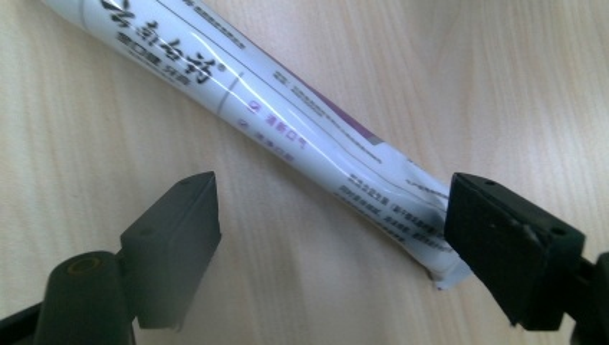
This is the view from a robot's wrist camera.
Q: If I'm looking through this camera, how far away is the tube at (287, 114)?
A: around 3.6 inches
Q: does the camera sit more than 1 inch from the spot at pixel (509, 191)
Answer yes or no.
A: yes
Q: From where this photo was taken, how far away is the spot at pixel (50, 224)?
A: around 4.1 inches
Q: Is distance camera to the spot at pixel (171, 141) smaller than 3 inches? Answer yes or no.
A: no
